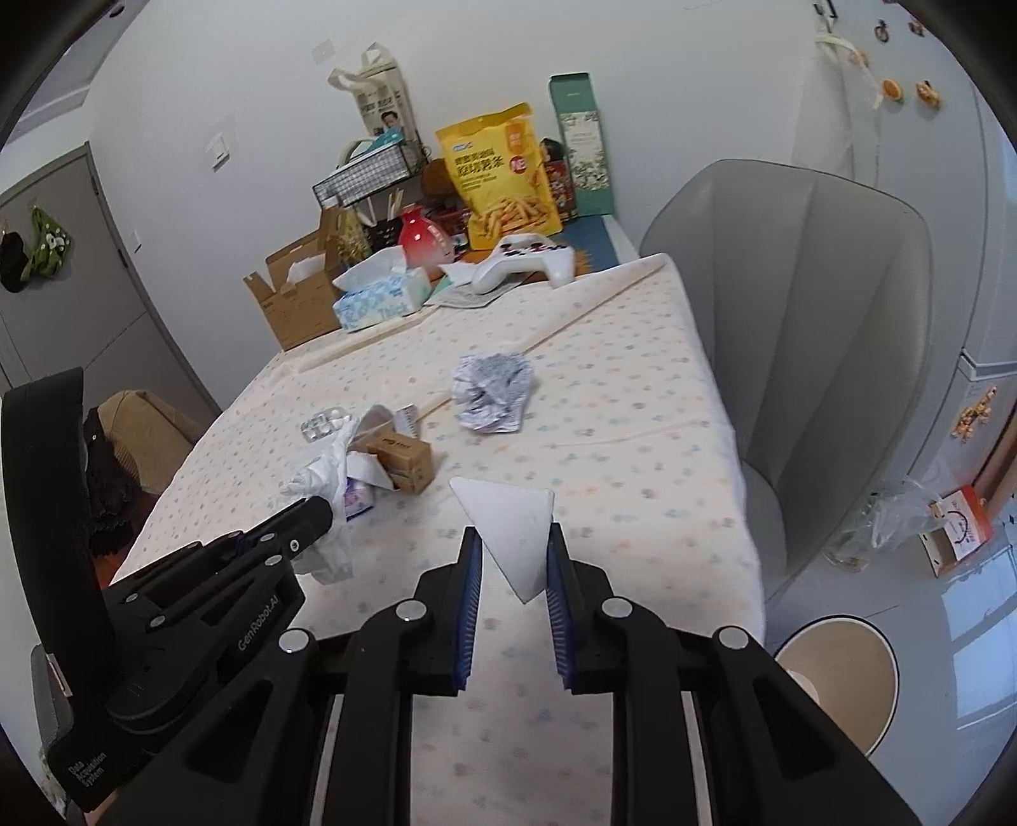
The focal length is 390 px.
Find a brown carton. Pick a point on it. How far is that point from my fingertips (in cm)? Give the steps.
Where the fingertips would meet: at (511, 543), depth: about 12.9 cm
Brown carton: at (400, 454), depth: about 27.3 cm
Forward = object depth - fingertip depth = 27.3 - 12.9 = 14.4 cm
Right of the fingertips: about -7.8 cm
Down from the fingertips: about -2.3 cm
Total distance = sqrt(forward^2 + right^2 + down^2) = sqrt(14.4^2 + (-7.8)^2 + (-2.3)^2) = 16.5 cm
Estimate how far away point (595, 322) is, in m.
0.408
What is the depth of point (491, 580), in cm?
22.4
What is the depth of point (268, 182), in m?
0.827
